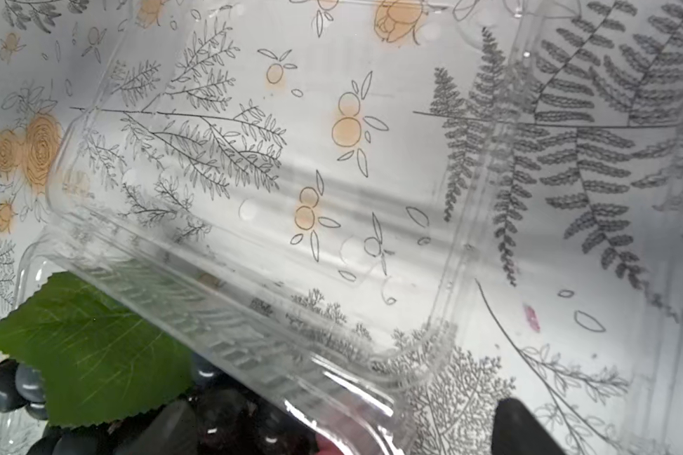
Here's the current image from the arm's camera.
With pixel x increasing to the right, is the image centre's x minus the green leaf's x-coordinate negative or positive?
positive
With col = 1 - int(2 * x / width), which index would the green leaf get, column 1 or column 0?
column 1
